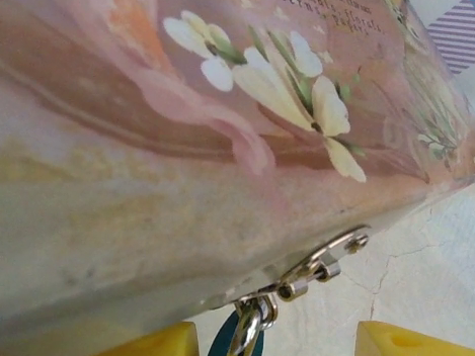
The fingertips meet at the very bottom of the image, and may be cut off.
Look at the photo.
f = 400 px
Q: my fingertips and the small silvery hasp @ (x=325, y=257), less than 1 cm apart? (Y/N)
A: N
